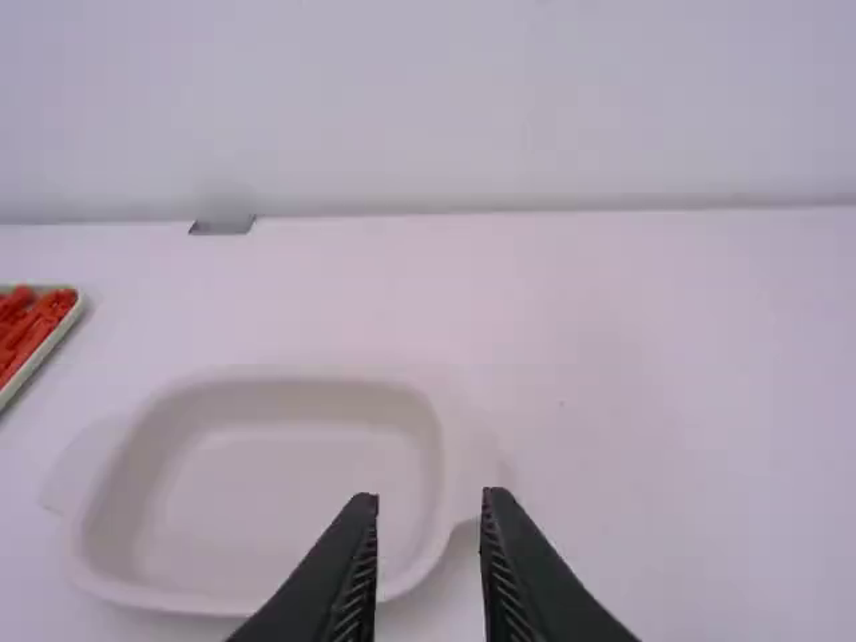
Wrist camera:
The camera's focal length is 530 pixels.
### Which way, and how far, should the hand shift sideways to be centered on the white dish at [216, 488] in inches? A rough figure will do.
left 5in

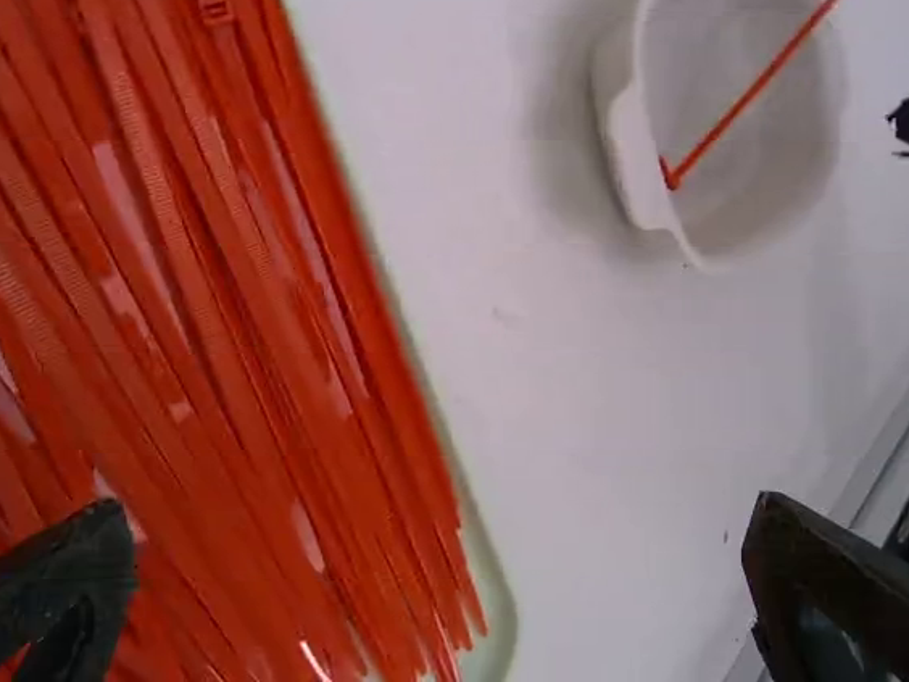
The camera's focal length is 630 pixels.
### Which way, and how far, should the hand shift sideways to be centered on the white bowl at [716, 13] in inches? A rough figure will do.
right 6in

